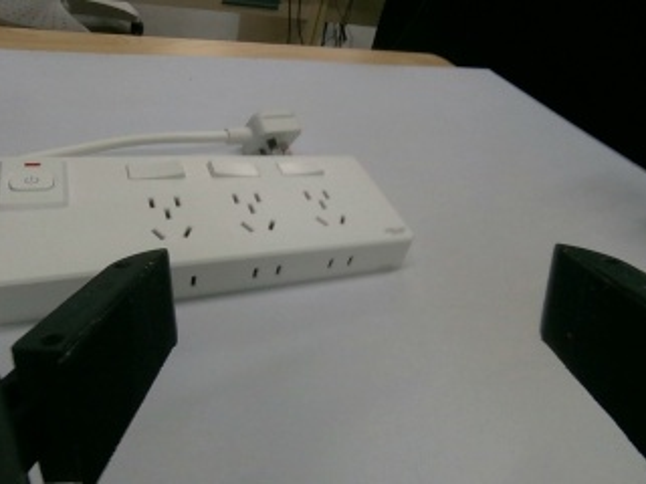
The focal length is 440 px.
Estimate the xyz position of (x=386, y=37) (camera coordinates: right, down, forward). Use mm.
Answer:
(213, -690, 1476)

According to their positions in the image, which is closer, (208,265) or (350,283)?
(208,265)

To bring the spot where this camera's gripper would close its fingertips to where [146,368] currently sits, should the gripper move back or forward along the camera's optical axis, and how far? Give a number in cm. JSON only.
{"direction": "back", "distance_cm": 3.0}

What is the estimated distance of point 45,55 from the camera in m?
0.344

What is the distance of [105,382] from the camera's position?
7.1 cm

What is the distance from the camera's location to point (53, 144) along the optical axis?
0.884ft

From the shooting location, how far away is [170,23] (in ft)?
6.794

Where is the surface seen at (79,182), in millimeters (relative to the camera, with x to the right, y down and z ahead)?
(-122, -30, 215)

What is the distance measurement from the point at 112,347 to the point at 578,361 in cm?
8.7

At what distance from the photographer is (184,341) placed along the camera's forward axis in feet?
0.645

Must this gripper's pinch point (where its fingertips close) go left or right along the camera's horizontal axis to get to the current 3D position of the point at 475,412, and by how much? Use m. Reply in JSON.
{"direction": "right", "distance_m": 0.066}

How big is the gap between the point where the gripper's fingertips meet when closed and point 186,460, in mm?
105

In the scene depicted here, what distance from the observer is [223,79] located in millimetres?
398

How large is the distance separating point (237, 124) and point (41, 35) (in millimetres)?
238

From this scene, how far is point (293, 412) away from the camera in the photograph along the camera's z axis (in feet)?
0.611

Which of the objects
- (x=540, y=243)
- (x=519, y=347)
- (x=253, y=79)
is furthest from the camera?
(x=253, y=79)

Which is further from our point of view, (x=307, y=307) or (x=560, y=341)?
(x=307, y=307)

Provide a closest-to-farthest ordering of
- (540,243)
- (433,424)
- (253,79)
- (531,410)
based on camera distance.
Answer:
(433,424) → (531,410) → (540,243) → (253,79)

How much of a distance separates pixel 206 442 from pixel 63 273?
9.0 cm

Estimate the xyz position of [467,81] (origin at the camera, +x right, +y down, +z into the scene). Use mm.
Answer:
(195, -217, 596)

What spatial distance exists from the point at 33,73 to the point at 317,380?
312mm

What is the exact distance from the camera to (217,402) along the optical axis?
0.180 metres

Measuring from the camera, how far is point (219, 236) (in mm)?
215

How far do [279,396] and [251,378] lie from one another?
0.58 inches

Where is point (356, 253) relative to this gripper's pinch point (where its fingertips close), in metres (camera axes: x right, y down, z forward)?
(0.011, -0.001, 0.131)

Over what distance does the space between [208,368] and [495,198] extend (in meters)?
0.285

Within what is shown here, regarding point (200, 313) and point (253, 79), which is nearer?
point (200, 313)
